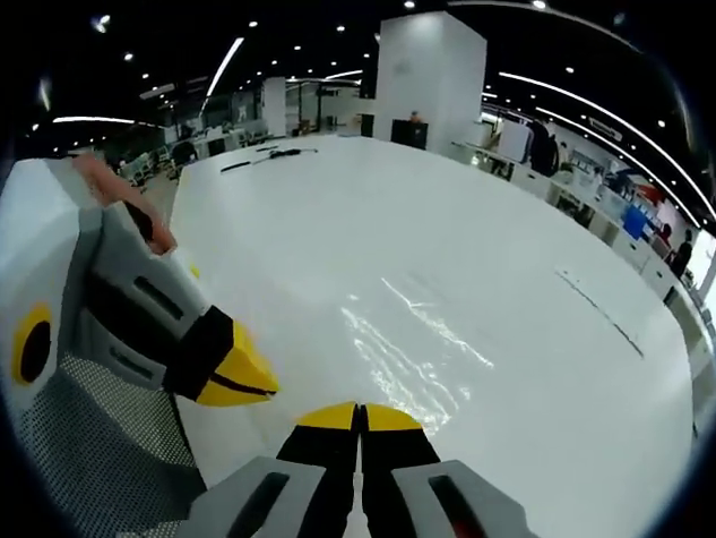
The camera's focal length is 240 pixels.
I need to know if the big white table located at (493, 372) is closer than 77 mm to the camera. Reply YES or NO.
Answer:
NO.
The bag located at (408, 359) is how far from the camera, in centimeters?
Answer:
It's 20.4 cm away.
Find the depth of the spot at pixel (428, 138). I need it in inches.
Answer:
The depth is 73.9 in.
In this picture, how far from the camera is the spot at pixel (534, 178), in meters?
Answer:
Maybe 1.443 m.
